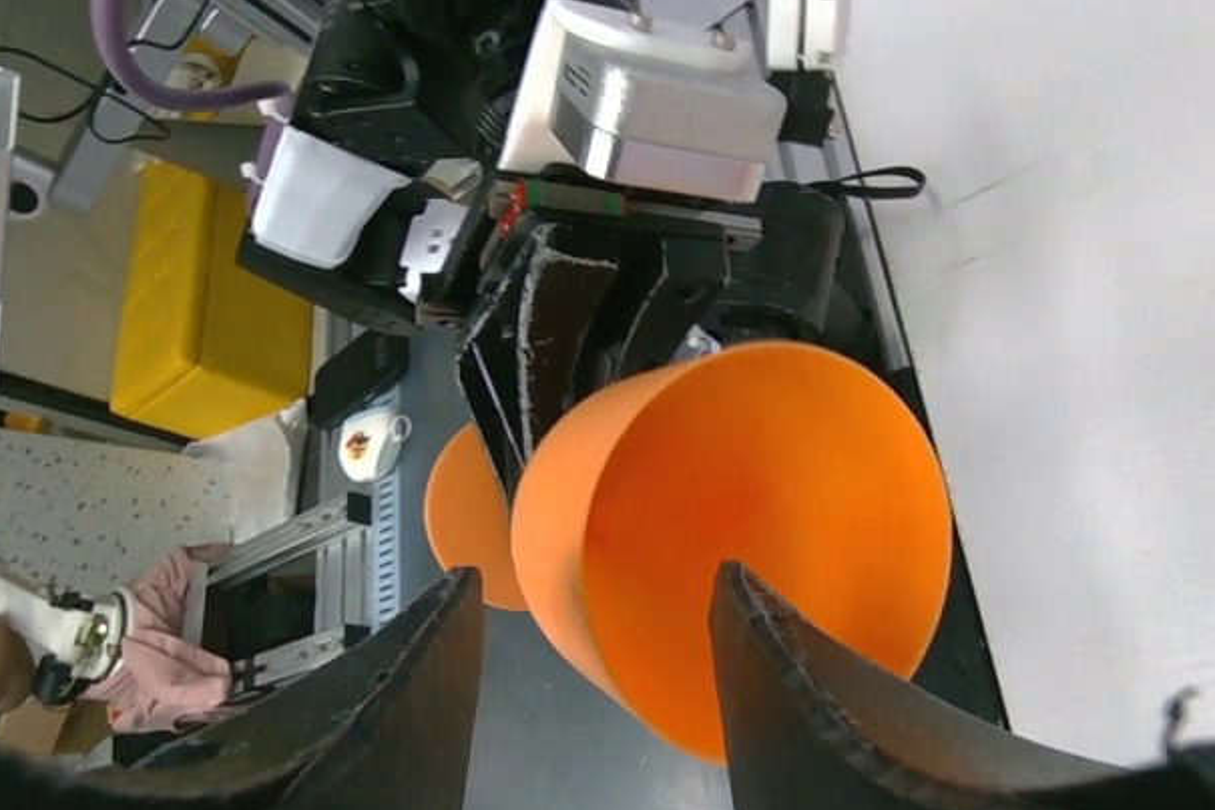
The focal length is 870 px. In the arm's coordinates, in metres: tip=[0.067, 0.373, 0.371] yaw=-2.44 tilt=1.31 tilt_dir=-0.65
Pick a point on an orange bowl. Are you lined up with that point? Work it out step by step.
Orange bowl: at (750, 455)
Spot straight below the gripper: (1072, 711)
Offset right in the picture ≈ 0.001 m
Offset up in the picture ≈ 0.038 m
Picture right, in the arm's axes = (cos(yaw), sin(yaw)) = (cos(-2.44), sin(-2.44)) = (-0.764, -0.645)
Picture up, in the arm's axes = (-sin(yaw), cos(yaw)) = (0.645, -0.764)
Move = offset right * picture right + offset up * picture up = 0.001 * (-0.764, -0.645) + 0.038 * (0.645, -0.764) = (0.024, -0.030) m
Goal = tip + move = (0.067, 0.373) + (0.024, -0.030) = (0.091, 0.343) m
Length of the move = sqrt(0.024^2 + (-0.030)^2) = 0.038 m
Lined up (within 0.02 m)? 0.038 >= 0.02, so no
